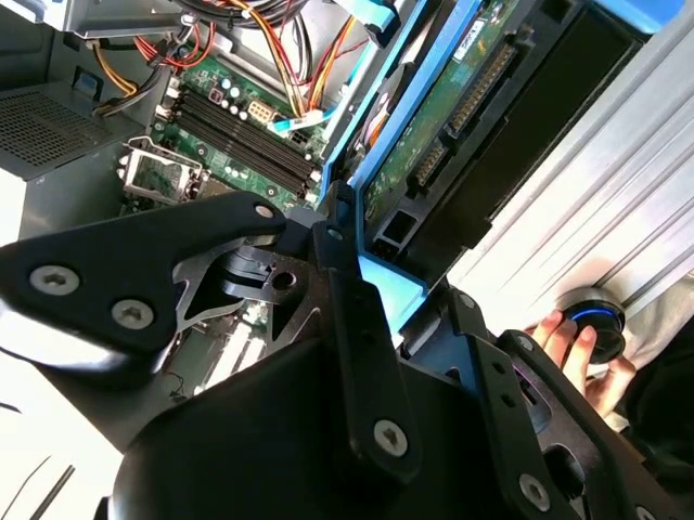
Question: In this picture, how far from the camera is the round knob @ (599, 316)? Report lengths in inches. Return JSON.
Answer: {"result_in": 16.5}

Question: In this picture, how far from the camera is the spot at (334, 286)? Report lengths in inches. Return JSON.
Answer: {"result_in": 3.6}

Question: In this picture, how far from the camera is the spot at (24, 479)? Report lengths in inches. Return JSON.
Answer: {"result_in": 44.4}

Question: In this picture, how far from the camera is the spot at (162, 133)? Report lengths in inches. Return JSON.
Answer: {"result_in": 15.6}

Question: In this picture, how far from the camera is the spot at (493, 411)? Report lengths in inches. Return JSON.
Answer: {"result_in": 3.2}

